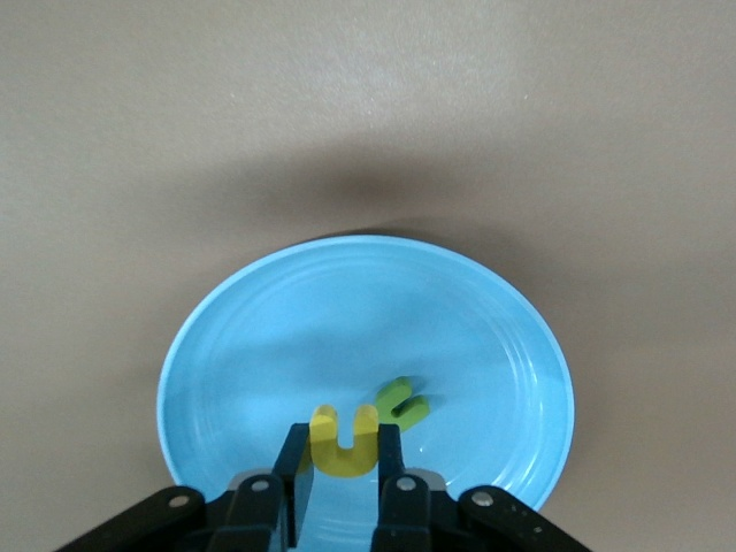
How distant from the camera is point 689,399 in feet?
0.772

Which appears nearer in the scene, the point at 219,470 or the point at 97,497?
the point at 219,470

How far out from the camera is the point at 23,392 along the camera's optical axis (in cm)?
22.7

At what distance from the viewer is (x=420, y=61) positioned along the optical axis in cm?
18.3

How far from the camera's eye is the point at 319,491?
24.0cm

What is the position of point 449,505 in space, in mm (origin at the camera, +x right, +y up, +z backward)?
(20, -59, -116)

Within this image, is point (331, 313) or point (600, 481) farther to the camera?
point (600, 481)

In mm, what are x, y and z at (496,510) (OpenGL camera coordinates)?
(29, -54, -104)

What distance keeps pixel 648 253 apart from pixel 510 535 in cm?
16.7

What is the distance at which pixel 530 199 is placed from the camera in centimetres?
20.1

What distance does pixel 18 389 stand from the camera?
0.743 ft

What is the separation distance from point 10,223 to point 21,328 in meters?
0.052

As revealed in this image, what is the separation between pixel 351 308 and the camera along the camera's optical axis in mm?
211

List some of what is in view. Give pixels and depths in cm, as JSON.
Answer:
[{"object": "blue plate", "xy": [230, 344], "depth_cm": 21.0}]

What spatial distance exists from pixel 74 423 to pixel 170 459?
65 millimetres

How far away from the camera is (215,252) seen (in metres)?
0.207

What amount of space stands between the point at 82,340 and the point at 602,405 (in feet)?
0.884

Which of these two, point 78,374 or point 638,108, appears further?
point 78,374
